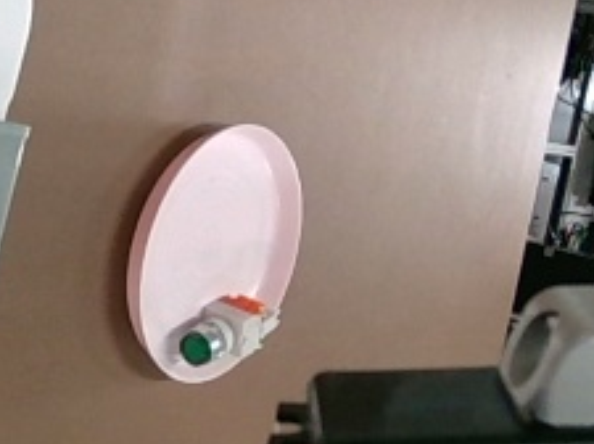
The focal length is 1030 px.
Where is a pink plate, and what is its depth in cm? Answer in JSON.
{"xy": [217, 228], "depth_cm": 71.4}
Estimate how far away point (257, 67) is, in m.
0.728
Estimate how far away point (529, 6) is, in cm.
115.5
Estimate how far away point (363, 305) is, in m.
0.949
